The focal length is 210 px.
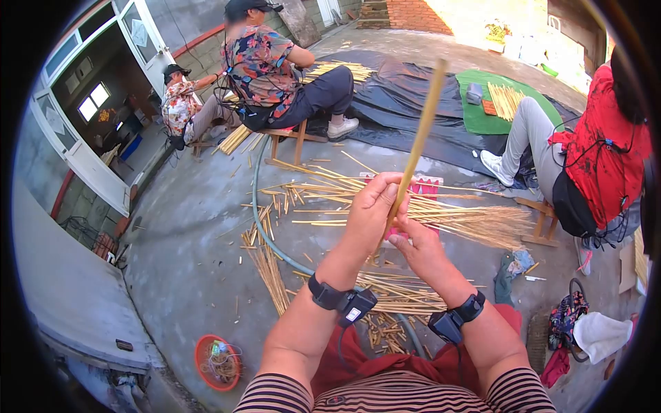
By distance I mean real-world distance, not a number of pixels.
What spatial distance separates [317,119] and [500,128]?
49.89 inches

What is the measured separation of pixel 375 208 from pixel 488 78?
1730mm

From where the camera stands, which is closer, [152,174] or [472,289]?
[472,289]

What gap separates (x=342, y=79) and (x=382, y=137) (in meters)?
0.445

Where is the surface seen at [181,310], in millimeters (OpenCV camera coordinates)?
(-892, 602, 873)

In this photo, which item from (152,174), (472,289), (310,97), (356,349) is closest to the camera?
(472,289)

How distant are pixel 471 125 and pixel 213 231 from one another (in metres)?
1.661

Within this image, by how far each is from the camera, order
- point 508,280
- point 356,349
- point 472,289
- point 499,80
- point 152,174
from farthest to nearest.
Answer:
point 152,174 > point 499,80 > point 508,280 > point 356,349 > point 472,289

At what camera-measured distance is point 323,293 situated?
0.285 meters

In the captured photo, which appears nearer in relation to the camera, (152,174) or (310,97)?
(310,97)

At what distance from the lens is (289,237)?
98.8 centimetres

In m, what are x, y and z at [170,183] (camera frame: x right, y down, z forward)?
(-1.523, -0.212, 1.510)

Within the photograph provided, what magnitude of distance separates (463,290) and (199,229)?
1385 mm

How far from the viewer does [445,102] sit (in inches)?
44.84

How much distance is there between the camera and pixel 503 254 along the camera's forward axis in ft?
2.376

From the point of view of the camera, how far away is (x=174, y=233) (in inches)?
47.30

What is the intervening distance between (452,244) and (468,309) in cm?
66.1

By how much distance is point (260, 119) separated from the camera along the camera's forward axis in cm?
92.0

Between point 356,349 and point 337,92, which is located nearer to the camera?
point 356,349

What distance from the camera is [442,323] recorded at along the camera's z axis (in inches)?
10.08

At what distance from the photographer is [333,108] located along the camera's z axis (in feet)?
3.499

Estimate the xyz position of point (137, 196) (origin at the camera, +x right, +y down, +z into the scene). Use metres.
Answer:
(-2.224, -0.113, 1.589)

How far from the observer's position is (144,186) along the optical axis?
1.624 meters
